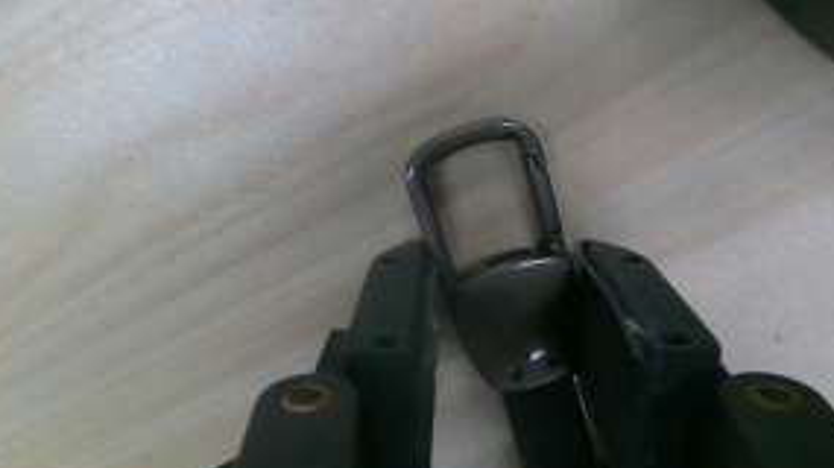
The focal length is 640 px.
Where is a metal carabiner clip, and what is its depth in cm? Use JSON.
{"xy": [510, 296], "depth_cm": 8.7}
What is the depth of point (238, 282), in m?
0.10
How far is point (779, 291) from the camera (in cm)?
11.1
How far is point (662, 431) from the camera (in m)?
0.07
